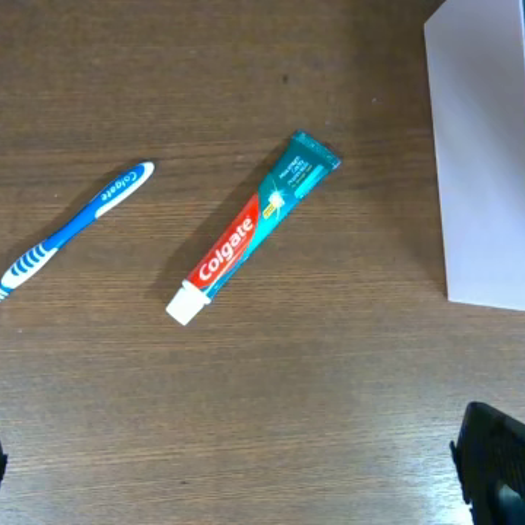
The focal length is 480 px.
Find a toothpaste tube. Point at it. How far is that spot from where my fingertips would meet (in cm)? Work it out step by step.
Where the fingertips would meet: at (227, 431), depth ≈ 9.5 cm
Toothpaste tube: at (308, 162), depth ≈ 30.3 cm
Forward = object depth - fingertip depth = 30.3 - 9.5 = 20.8 cm
Right of the fingertips ≈ 5.0 cm
Down from the fingertips ≈ -9.8 cm
Straight-line distance = √(forward² + right² + down²) = √(20.8² + 5.0² + (-9.8)²) = 23.5 cm
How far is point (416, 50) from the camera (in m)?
0.32
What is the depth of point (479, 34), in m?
0.26
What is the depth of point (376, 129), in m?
0.32
